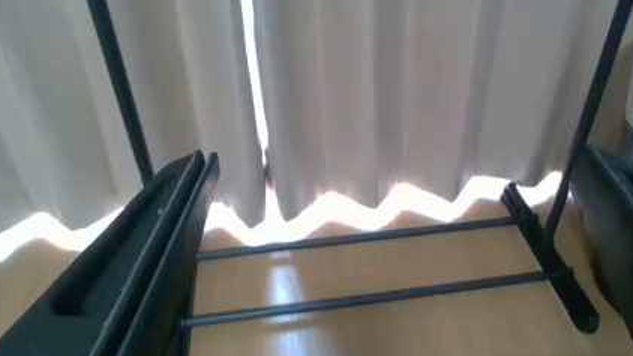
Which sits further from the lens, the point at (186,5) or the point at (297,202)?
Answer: the point at (297,202)
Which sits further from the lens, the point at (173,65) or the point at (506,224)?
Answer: the point at (506,224)
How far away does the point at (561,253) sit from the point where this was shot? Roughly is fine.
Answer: 985 millimeters
